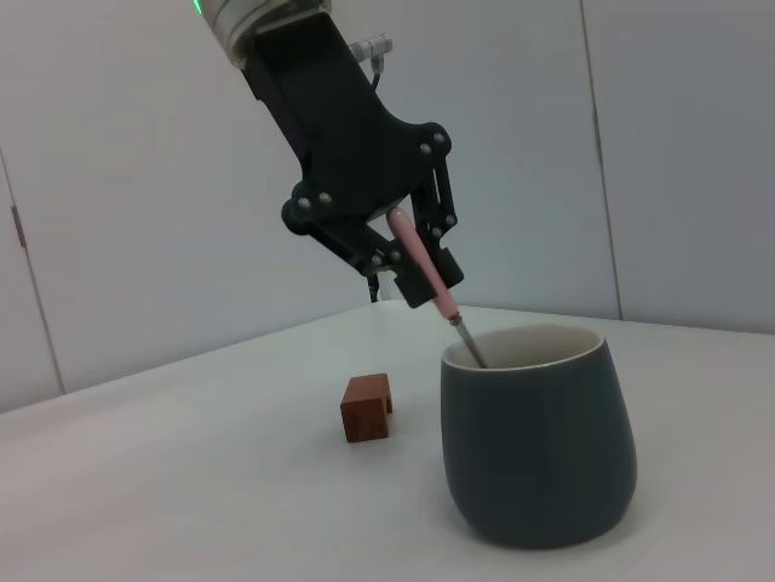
To slide the cup toward the block at x=366, y=406, which way do I push it, right or left, from the camera's view?
Left.

Towing the block at x=366, y=406 and the cup away from the lens together, is the block at x=366, y=406 the trailing one?
No.

Swinging the camera to the right, is the cup lost from view earlier or later than the middle of the current shot?
Later.

If a lamp at the camera lit two equally pale objects, which would get more light, the block at x=366, y=406 or the cup?
The cup.

